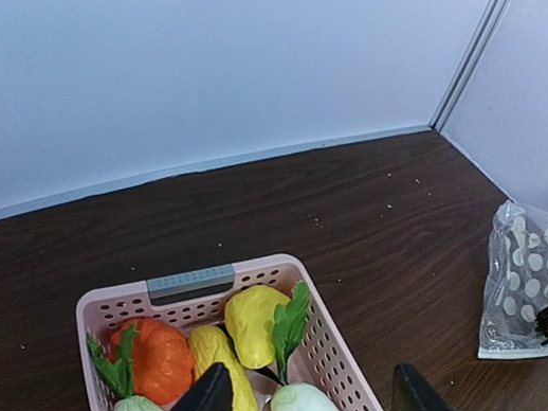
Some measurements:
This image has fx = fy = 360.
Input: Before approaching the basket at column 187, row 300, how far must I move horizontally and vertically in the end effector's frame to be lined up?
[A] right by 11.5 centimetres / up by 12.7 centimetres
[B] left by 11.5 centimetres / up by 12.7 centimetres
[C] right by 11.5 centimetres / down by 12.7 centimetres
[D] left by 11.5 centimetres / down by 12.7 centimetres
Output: [D] left by 11.5 centimetres / down by 12.7 centimetres
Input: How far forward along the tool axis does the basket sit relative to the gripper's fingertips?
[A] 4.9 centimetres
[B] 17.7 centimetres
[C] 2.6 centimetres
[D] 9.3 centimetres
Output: [B] 17.7 centimetres
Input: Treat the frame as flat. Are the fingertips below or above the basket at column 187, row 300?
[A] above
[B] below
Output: [B] below
